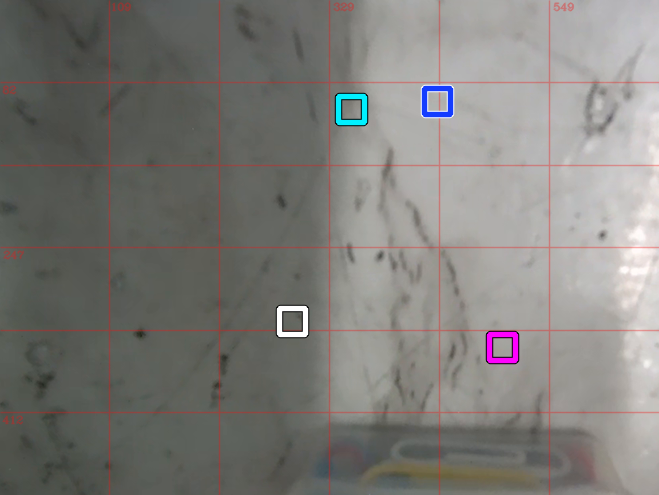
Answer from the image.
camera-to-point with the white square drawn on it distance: 81 mm.
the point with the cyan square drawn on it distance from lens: 73 mm.
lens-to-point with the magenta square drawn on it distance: 76 mm.
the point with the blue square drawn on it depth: 70 mm.
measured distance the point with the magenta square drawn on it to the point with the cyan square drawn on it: 38 mm.
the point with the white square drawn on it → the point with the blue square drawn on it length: 35 mm.
